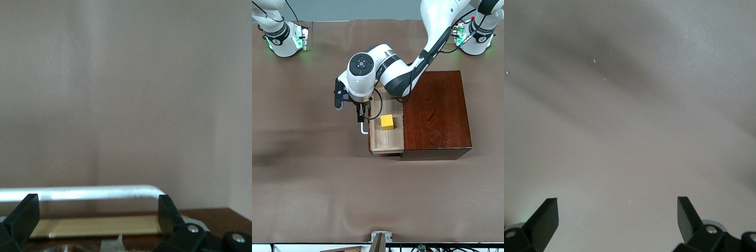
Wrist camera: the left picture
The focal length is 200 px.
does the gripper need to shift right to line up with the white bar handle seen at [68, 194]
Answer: No
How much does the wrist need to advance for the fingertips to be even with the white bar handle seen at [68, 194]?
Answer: Roughly 1.2 centimetres.
